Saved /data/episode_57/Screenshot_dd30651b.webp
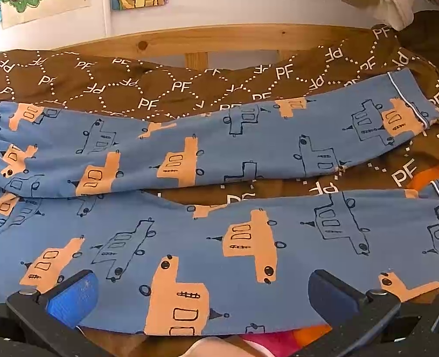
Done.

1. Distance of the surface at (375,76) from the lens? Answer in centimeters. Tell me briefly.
The camera is 41.9 cm from the surface at (375,76).
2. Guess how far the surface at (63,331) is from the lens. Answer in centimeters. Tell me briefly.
Looks like 6.4 cm.
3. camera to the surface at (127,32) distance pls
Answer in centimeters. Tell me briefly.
Roughly 67.5 cm from the viewpoint.
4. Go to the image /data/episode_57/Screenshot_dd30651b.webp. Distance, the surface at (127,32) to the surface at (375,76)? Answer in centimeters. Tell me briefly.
About 54.0 cm, straight-line.
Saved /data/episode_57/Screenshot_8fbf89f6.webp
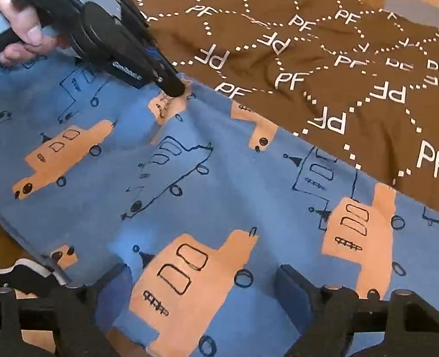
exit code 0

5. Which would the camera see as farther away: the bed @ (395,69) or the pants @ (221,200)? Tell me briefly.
It would be the bed.
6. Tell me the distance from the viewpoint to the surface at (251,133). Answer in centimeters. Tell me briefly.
Estimated at 23.5 cm.
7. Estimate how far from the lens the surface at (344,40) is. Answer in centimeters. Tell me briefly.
39.2 cm, roughly.
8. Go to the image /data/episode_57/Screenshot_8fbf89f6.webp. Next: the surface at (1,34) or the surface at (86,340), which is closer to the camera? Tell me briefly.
I'd say the surface at (86,340).
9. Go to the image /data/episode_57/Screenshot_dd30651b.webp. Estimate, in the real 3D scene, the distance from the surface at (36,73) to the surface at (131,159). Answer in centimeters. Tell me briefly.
Roughly 32.8 cm in a straight line.
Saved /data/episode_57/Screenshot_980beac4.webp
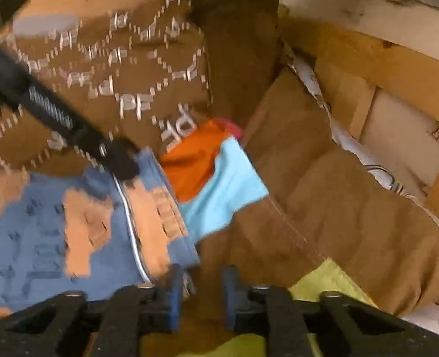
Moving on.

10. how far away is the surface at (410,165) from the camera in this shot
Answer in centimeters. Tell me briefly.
Depth: 32.7 cm.
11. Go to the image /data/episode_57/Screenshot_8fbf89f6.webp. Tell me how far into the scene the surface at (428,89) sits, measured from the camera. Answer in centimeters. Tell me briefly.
Approximately 26.0 cm.
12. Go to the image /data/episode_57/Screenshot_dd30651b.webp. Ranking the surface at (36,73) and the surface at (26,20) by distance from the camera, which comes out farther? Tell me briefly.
The surface at (26,20), by depth.
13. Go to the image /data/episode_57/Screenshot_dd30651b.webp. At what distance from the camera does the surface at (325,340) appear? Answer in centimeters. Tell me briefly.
6.4 cm.
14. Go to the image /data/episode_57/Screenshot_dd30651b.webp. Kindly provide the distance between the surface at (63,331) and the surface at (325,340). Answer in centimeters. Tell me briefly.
About 6.1 cm.
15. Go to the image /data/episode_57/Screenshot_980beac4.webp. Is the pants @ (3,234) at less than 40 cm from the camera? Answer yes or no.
Yes.
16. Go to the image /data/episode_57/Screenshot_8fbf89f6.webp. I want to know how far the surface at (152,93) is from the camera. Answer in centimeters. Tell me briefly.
The camera is 27.7 cm from the surface at (152,93).
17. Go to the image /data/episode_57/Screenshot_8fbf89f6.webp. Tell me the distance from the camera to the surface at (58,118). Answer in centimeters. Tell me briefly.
That's 26.3 cm.
